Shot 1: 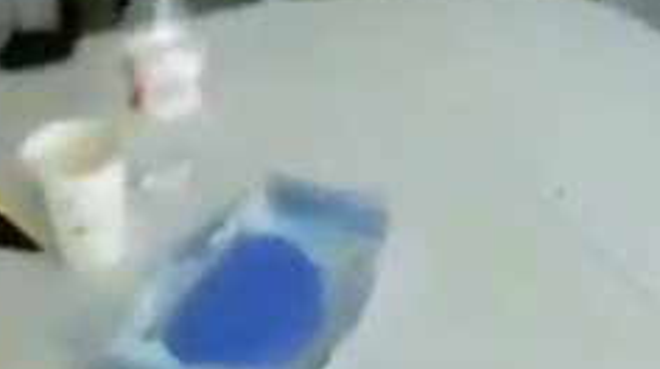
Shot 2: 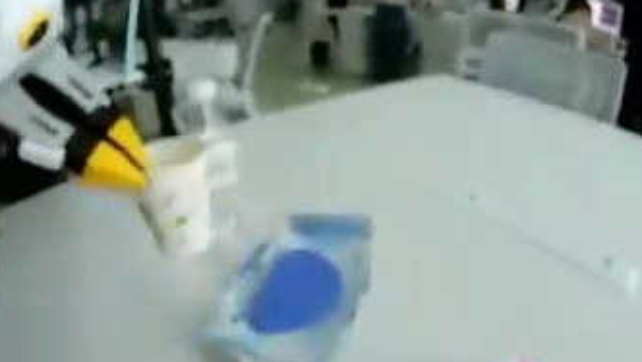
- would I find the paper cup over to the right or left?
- Left
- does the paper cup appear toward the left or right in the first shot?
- Left
